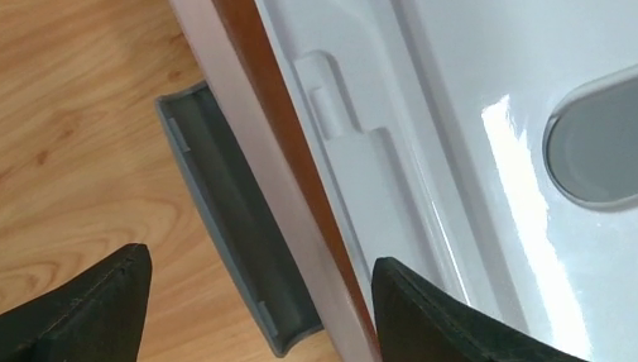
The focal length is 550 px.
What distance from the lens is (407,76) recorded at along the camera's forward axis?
167 mm

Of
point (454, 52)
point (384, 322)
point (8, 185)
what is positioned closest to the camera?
point (384, 322)

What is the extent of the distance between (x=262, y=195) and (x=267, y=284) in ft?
0.104

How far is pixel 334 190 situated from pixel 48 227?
23.0 centimetres

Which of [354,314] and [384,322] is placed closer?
[384,322]

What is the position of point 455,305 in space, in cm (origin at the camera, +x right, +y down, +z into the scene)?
(2.6, 2.4, 10.9)

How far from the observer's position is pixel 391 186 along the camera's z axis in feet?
0.553

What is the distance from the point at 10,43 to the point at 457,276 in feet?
0.957

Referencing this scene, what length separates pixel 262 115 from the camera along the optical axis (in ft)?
0.563

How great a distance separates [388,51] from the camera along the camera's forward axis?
6.54 inches

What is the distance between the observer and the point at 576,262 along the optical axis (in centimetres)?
17.0

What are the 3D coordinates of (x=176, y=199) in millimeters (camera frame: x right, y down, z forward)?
(-86, 11, 321)

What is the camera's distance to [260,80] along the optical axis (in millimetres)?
176

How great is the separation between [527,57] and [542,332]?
0.082 metres

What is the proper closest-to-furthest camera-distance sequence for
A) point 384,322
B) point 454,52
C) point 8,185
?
point 384,322 < point 454,52 < point 8,185

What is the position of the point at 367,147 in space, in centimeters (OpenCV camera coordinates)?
(1.4, -1.0, 16.8)

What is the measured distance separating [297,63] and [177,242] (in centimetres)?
19.0

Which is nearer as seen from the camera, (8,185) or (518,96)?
(518,96)

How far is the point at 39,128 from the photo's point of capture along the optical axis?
0.316 meters

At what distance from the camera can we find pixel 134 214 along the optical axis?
0.321m

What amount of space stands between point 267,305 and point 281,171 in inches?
2.02

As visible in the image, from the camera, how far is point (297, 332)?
19.5 cm
